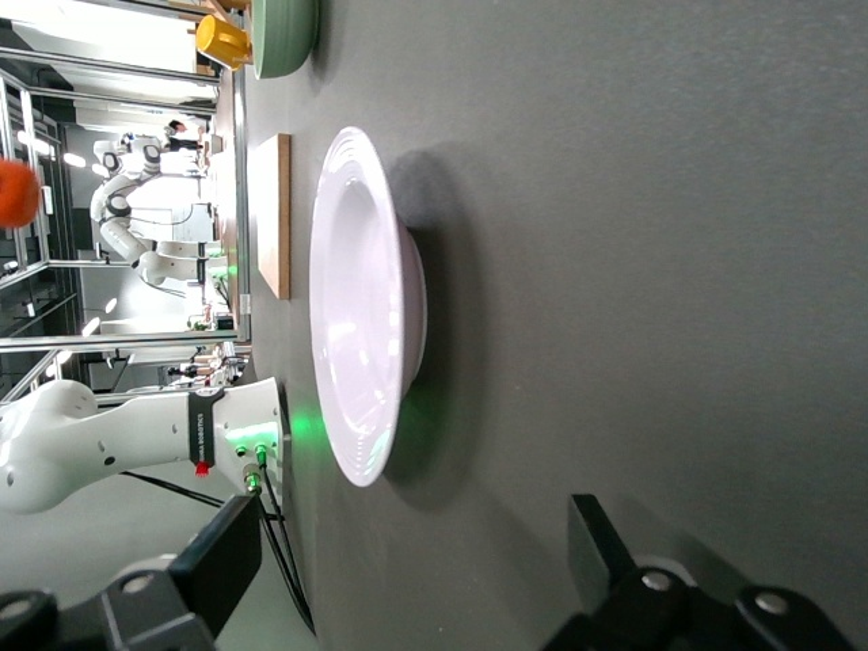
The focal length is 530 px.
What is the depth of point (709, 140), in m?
0.129
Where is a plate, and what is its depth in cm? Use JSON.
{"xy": [369, 311], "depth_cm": 36.8}
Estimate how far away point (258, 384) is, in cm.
89.4
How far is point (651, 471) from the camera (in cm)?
15.0
